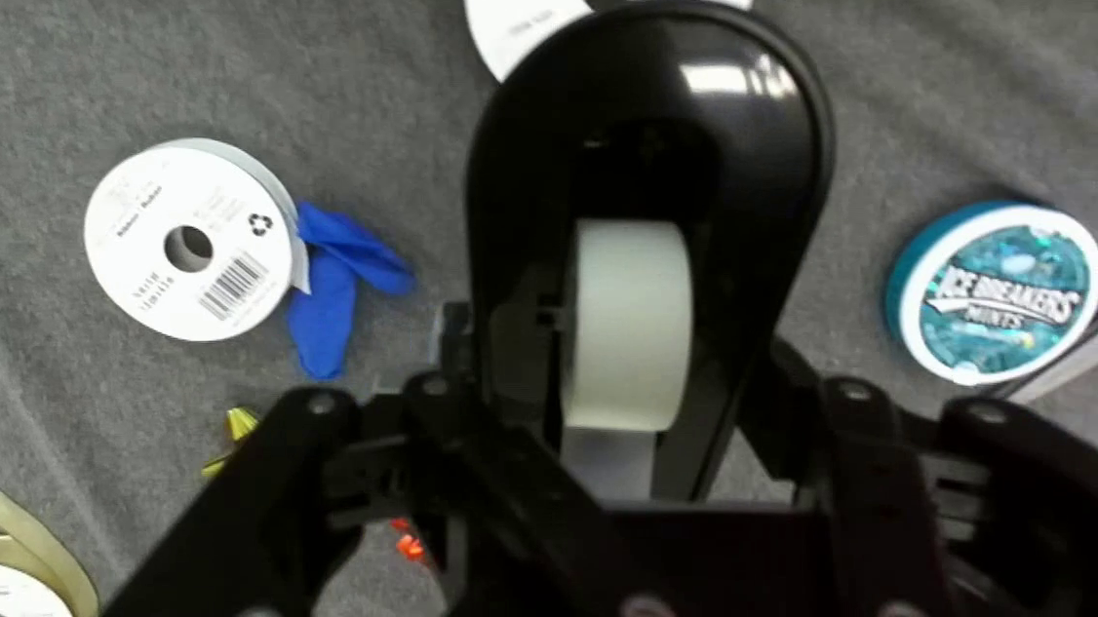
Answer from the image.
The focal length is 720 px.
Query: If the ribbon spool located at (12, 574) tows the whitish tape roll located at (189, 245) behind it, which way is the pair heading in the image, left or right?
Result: left
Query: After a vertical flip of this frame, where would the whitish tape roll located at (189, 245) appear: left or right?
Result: left
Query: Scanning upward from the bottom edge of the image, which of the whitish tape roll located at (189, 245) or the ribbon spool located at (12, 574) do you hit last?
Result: the whitish tape roll
